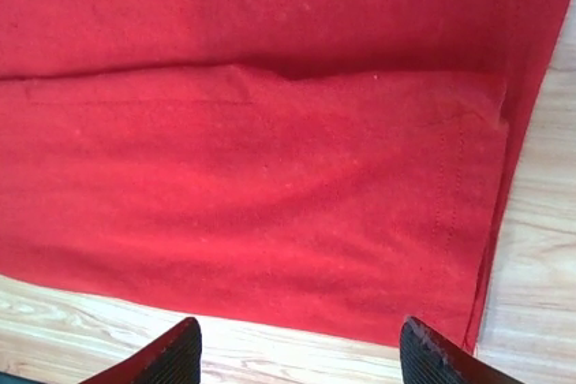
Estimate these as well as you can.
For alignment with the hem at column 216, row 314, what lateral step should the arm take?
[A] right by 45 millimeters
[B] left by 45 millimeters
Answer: [B] left by 45 millimeters
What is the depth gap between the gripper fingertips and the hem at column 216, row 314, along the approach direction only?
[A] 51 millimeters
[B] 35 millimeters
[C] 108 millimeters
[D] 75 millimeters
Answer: [D] 75 millimeters
